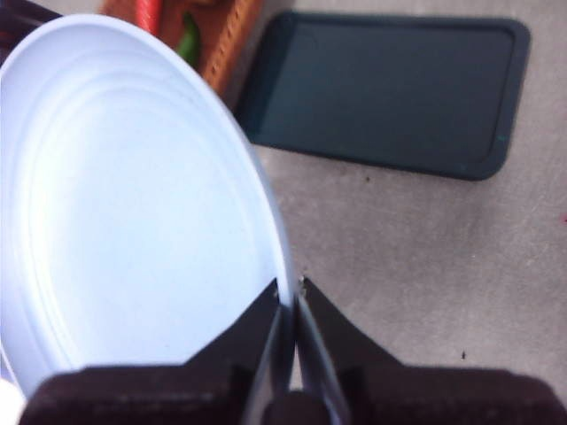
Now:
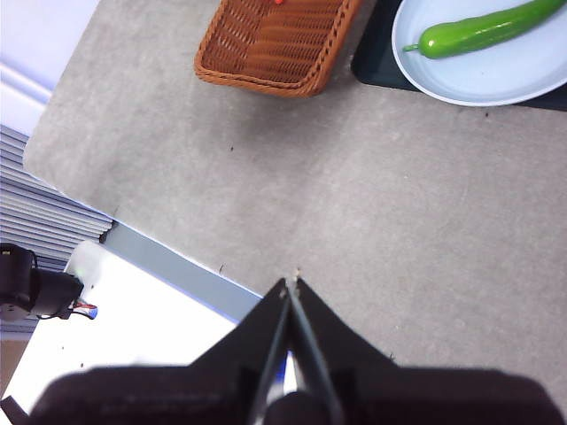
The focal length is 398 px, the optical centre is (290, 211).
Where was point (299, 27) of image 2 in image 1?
hidden
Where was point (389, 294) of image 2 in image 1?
hidden
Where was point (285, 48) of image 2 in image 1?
hidden
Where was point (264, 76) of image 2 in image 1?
hidden
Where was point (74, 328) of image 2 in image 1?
out of view
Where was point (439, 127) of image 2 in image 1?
[323, 191]
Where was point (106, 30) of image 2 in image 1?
out of view
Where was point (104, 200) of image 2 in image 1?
out of view
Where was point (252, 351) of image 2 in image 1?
on the gripper
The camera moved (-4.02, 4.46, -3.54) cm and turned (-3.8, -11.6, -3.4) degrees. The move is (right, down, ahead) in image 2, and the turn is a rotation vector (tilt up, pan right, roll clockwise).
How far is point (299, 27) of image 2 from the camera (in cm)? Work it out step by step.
Same point in image 1: hidden, so can't triangulate
Estimated depth ≈ 51.4 cm
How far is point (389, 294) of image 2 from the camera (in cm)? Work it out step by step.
Same point in image 1: hidden, so can't triangulate
Estimated depth ≈ 38.0 cm
